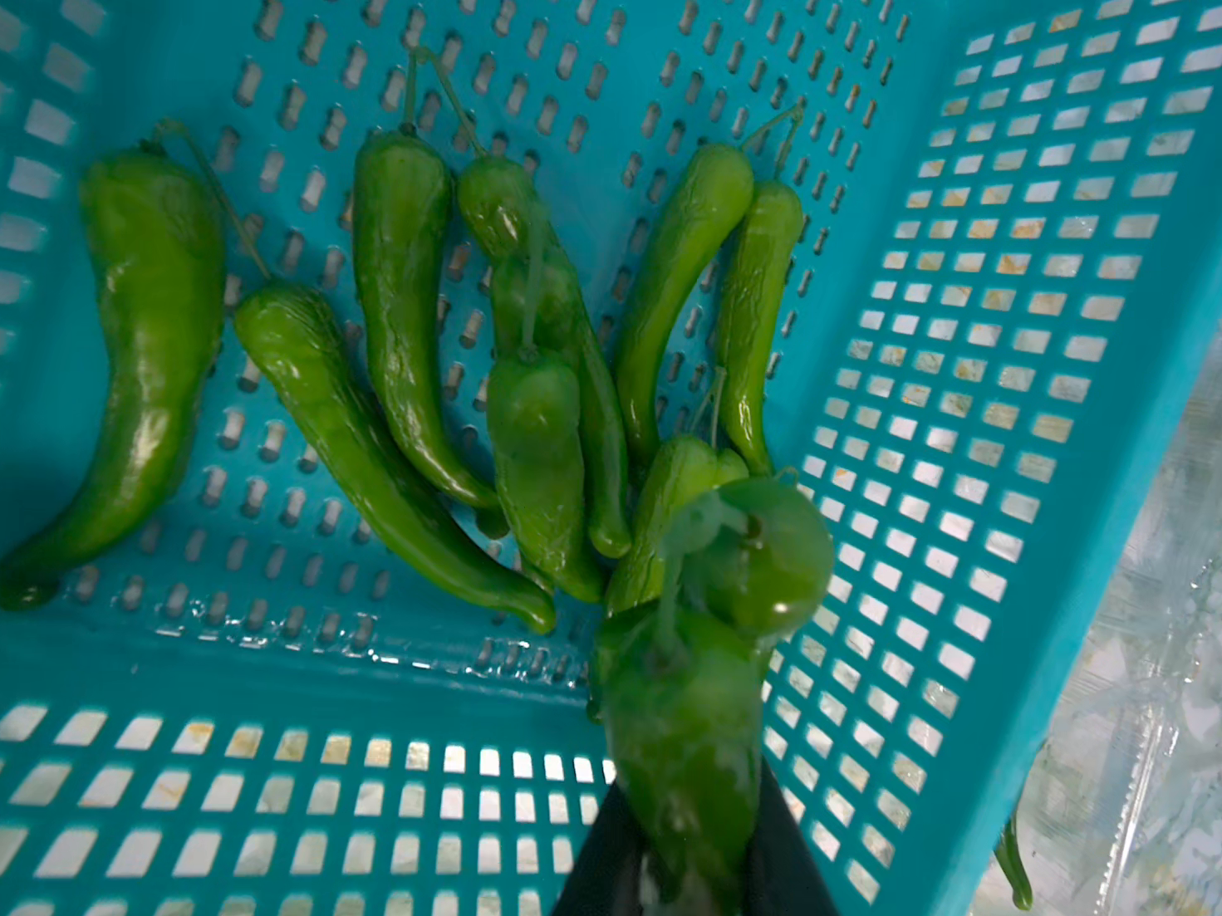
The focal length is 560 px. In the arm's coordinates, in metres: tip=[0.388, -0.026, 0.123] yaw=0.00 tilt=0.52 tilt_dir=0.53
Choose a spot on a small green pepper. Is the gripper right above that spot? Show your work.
Small green pepper: at (150, 216)
Spot straight below the gripper: (681, 786)
Error right in the image ≈ -0.081 m
Error up in the image ≈ 0.094 m
Image right, in the arm's axes = (cos(yaw), sin(yaw)) = (cos(0.00), sin(0.00)) = (1.000, 0.000)
Image up, in the arm's axes = (-sin(yaw), cos(yaw)) = (0.000, 1.000)
Move = error right · image right + error up · image up = -0.081 · (1.000, 0.000) + 0.094 · (0.000, 1.000) = (-0.081, 0.094) m
Goal = tip + move = (0.388, -0.026) + (-0.081, 0.094) = (0.307, 0.068) m
Distance to move = √((-0.081)² + 0.094²) = 0.124 m
Lined up (within 0.02 m)? 0.124 ≥ 0.02, so no
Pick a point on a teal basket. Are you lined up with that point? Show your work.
Teal basket: at (255, 773)
Spot straight below the gripper: (681, 786)
Error right in the image ≈ -0.080 m
Error up in the image ≈ -0.032 m (measured parallel to the ground, though from here the point appears above the landing spot)
Image right, in the arm's axes = (cos(yaw), sin(yaw)) = (cos(0.00), sin(0.00)) = (1.000, 0.000)
Image up, in the arm's axes = (-sin(yaw), cos(yaw)) = (0.000, 1.000)
Move = error right · image right + error up · image up = -0.080 · (1.000, 0.000) + (-0.032) · (0.000, 1.000) = (-0.080, -0.032) m
Goal = tip + move = (0.388, -0.026) + (-0.080, -0.032) = (0.308, -0.058) m
Distance to move = √((-0.080)² + (-0.032)²) = 0.086 m
Lined up (within 0.02 m)? 0.086 ≥ 0.02, so no
